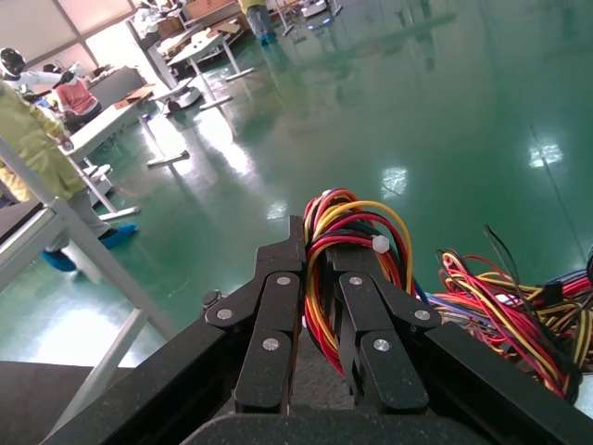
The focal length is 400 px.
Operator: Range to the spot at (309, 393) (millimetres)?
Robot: I'd estimate 481 mm.
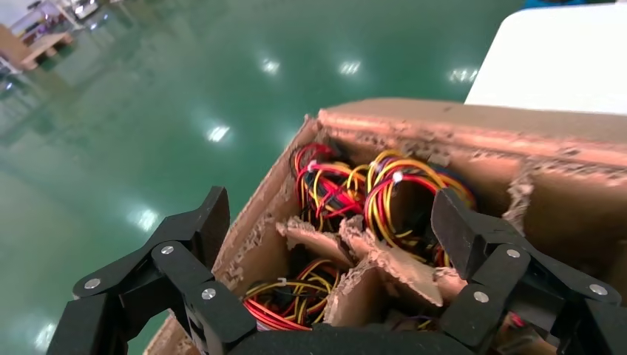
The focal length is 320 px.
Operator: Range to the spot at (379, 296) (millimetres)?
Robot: I'd estimate 237 mm.
